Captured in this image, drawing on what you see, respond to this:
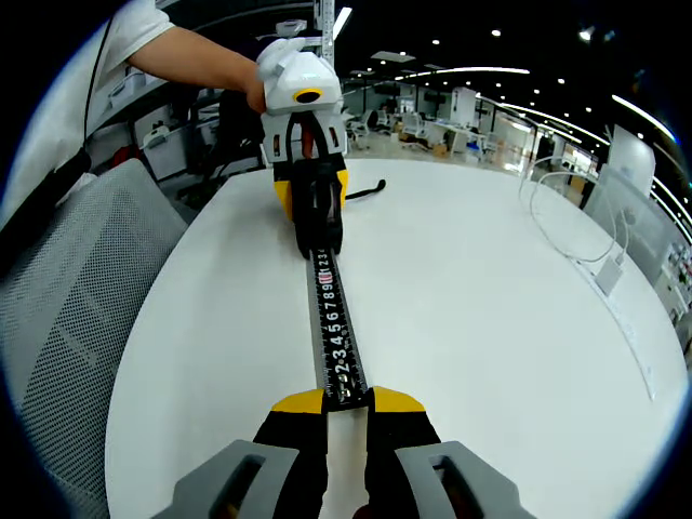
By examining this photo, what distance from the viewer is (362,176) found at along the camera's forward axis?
0.432 m

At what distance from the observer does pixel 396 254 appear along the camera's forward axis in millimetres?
232

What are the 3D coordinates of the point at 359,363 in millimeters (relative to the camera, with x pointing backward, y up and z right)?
(-126, -52, 6)

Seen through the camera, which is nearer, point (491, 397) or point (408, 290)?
point (491, 397)

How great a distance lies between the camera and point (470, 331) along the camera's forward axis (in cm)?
15.7

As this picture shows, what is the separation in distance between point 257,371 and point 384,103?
6084mm

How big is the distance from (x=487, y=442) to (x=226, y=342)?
0.195 m

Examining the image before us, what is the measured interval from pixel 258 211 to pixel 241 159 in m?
0.857

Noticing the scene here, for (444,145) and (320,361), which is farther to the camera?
(444,145)

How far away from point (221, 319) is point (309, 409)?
0.127 m

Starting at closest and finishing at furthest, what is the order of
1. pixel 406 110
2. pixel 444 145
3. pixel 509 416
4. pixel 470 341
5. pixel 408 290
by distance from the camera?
pixel 509 416 → pixel 470 341 → pixel 408 290 → pixel 444 145 → pixel 406 110

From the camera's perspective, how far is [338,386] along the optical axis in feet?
0.375

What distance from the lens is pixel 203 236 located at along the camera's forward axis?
0.890 ft

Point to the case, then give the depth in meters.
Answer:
(318, 207), 0.194 meters

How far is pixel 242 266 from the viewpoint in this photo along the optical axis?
0.220 m

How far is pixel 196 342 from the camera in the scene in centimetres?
14.8

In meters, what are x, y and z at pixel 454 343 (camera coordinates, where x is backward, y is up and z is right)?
(-0.151, -0.051, 0.078)

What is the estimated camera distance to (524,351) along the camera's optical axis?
5.41 inches
